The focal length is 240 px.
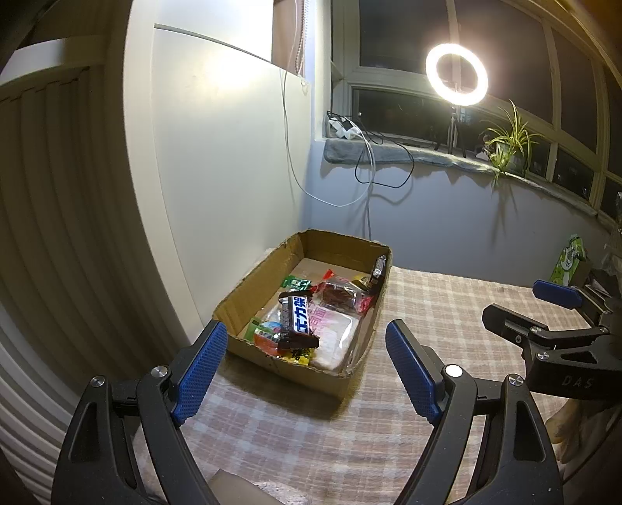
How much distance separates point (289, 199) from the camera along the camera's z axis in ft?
2.022

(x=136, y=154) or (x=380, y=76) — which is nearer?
(x=136, y=154)

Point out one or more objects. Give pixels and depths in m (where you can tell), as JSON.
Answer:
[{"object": "green carton", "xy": [567, 260]}, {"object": "windowsill", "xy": [427, 154], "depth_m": 0.637}, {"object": "dark chocolate bar", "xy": [297, 318], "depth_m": 0.243}, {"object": "shallow cardboard box", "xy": [342, 242], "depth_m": 0.419}, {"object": "pale pink pouch", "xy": [331, 333], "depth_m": 0.259}, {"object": "ring light", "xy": [456, 74]}]

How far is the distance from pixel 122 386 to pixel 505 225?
1013mm

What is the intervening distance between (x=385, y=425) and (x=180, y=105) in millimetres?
409

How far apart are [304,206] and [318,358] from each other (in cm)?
60.4

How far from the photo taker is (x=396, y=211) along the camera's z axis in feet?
2.514

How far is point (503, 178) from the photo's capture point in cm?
58.0

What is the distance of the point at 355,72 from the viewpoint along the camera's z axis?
109.2 cm

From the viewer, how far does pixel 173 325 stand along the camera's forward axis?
0.876ft

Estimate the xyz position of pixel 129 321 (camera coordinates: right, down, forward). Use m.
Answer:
(-0.279, 0.100, 0.292)

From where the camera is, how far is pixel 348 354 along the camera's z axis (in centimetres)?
24.3

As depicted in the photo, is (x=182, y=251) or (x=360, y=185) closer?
(x=182, y=251)

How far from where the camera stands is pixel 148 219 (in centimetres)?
19.3

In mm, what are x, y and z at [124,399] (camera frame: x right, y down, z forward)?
(-62, 48, 52)

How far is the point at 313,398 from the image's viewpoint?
226mm

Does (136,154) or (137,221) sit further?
(137,221)

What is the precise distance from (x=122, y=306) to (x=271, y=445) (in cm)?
28.8
